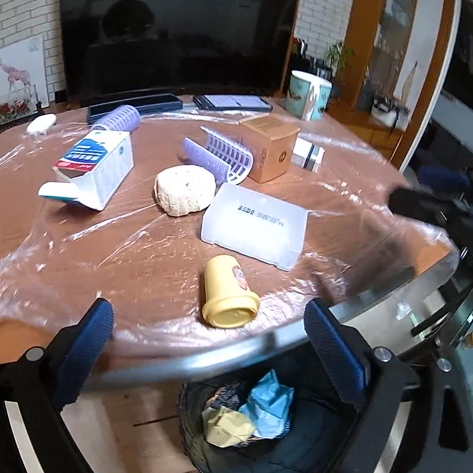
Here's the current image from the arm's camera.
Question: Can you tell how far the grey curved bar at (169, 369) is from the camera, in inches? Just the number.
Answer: 4.8

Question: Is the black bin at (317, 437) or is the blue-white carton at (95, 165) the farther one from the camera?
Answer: black bin

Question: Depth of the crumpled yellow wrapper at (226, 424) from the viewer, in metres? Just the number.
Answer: 0.300

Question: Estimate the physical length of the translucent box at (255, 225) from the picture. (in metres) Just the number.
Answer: 0.080

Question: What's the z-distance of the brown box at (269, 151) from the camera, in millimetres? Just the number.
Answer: 238

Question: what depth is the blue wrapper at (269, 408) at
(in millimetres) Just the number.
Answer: 337

